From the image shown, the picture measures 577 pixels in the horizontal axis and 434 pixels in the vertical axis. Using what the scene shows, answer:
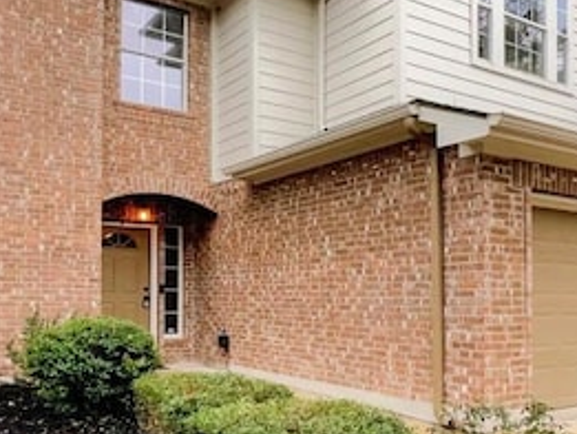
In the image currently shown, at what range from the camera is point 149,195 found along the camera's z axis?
1038 cm

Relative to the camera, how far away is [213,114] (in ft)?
35.3

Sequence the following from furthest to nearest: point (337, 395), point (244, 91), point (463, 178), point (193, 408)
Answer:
point (244, 91), point (337, 395), point (463, 178), point (193, 408)

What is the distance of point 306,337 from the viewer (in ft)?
29.9

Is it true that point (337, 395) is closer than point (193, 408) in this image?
No

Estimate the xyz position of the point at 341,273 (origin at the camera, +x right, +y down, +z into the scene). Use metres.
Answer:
(0.62, 0.64, 8.55)

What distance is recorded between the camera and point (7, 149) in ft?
29.2

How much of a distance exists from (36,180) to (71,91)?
126 centimetres

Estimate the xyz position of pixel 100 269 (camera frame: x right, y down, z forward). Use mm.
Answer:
(-2593, 689, 9900)

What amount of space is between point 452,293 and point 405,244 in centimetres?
80

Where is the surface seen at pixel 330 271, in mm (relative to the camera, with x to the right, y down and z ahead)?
(500, 628, 8739)

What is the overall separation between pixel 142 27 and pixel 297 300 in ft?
15.1

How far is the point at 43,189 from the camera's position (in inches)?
360

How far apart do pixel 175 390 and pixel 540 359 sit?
384cm

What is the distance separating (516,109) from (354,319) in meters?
4.22

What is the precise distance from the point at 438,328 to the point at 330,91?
14.1 ft

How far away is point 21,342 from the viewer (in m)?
8.83

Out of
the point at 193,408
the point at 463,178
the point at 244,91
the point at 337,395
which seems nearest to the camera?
the point at 193,408

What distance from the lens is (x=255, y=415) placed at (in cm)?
485

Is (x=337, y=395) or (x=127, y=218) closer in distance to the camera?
(x=337, y=395)

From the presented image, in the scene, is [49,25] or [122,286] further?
[122,286]

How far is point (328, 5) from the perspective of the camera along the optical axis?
33.6 feet

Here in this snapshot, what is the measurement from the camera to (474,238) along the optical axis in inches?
271
